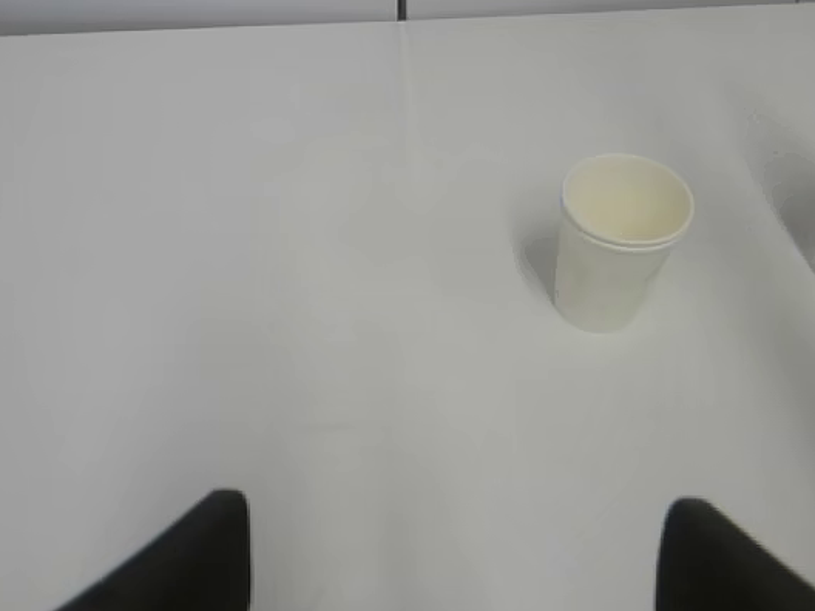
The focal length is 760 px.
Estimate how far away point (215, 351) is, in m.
0.429
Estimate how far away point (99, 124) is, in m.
0.558
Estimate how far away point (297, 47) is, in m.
0.643
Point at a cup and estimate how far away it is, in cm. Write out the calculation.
Location: (627, 207)
Opposite edges: (617, 327), (631, 156)
Apparent span = sqrt((631 - 617)^2 + (327 - 156)^2) = 172 px
True span: about 9.7 cm
Depth = focal length * true span / apparent span = 760 * 9.7 / 172 = 42.9 cm
